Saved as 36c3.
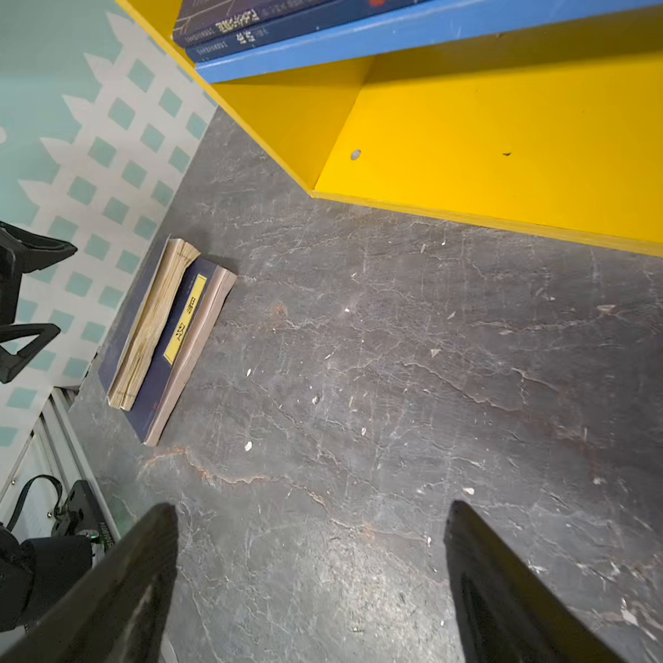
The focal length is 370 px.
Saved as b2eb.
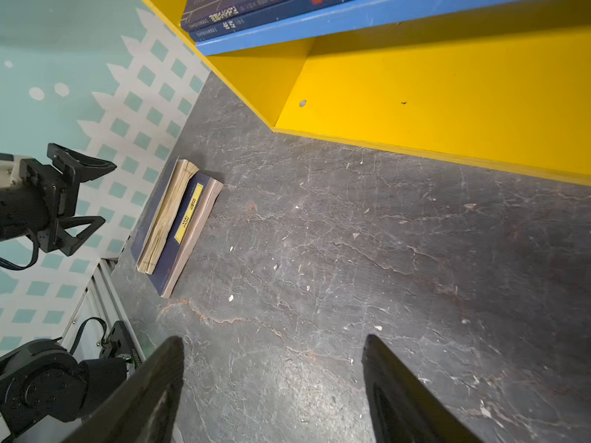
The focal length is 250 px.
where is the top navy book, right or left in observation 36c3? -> Left.
